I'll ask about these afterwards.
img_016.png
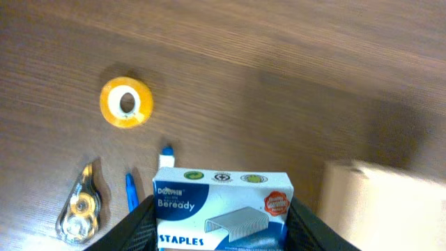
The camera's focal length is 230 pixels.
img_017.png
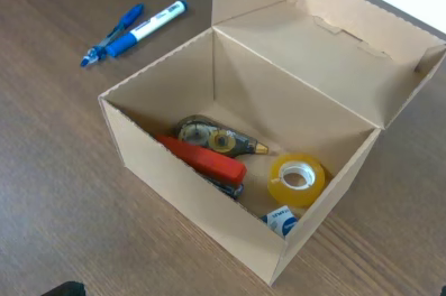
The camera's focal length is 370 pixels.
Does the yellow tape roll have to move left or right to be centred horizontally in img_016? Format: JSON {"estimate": "right"}
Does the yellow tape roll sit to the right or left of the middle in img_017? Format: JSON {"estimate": "right"}
